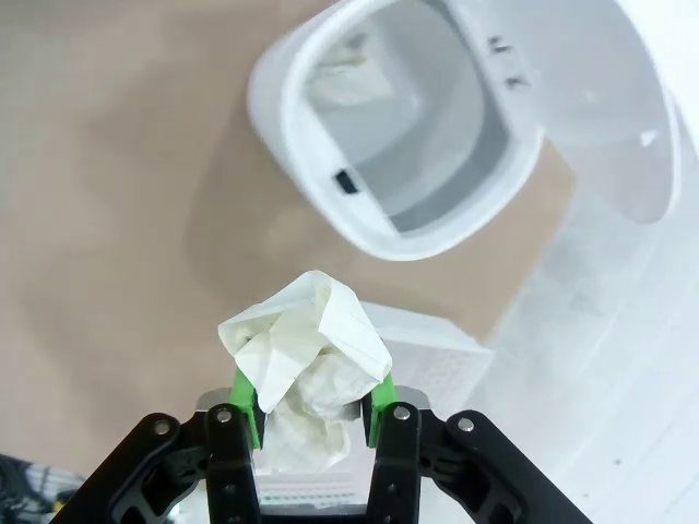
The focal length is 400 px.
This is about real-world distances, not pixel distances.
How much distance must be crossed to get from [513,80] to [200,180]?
0.717 ft

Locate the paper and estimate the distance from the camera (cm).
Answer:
[304,341], 11.6 cm

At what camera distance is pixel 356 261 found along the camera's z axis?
0.35 metres

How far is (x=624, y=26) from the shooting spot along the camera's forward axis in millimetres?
74

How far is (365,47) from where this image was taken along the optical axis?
0.25 metres

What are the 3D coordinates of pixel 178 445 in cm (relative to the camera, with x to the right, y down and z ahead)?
(-4.5, 4.6, 9.1)

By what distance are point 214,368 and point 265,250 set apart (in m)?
0.13

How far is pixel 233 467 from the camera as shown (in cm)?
8.0

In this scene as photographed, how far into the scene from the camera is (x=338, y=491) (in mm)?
466

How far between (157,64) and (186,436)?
0.24m

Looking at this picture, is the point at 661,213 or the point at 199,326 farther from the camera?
the point at 199,326

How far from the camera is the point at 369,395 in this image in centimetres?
11.6

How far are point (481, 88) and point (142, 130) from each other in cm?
22.6

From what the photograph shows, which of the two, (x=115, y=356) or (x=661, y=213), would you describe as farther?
(x=115, y=356)

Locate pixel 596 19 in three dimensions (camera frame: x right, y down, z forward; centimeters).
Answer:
(7.3, -7.5, 8.3)

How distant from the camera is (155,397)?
1.120ft

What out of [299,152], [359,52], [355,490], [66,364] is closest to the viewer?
[299,152]

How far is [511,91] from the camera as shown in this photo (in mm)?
182
